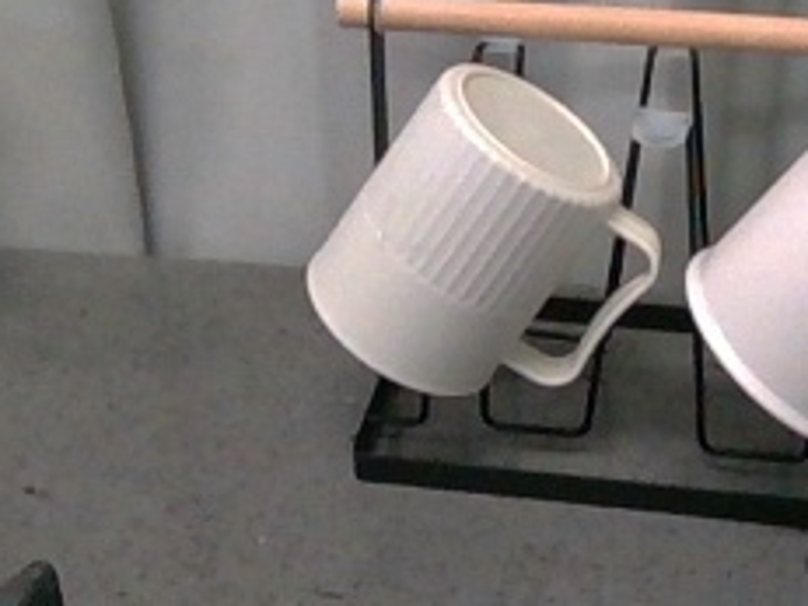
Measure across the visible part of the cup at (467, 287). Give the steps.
True span ≈ 11.5 cm
Endpoints: (400, 380), (586, 126)
Span in the image = √((586 - 400)² + (380 - 126)²) = 315 px
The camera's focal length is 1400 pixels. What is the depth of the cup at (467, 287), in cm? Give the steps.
Depth = focal length · true span / span in the image = 1400 · 11.5 / 315 = 51.1 cm
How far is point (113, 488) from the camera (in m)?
0.556
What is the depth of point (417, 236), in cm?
48.3
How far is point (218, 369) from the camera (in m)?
0.630
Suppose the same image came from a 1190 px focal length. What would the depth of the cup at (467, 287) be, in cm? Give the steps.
Depth = focal length · true span / span in the image = 1190 · 11.5 / 315 = 43.4 cm
